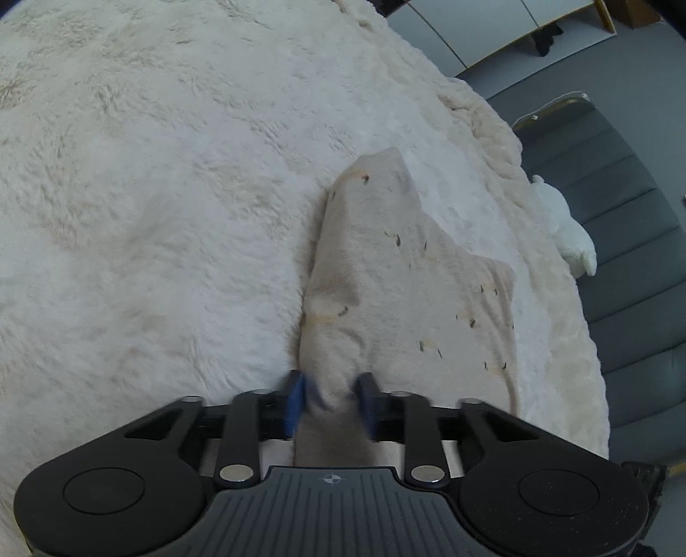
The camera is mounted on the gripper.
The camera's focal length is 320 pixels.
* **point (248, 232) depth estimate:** 17 centimetres.
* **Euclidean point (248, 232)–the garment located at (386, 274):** 8 centimetres.
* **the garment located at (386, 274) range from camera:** 17 centimetres.
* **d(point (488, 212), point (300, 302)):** 54 centimetres.
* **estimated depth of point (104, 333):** 10 centimetres.
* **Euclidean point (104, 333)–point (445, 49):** 216 centimetres.
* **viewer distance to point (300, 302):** 18 centimetres.
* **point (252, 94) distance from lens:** 21 centimetres.
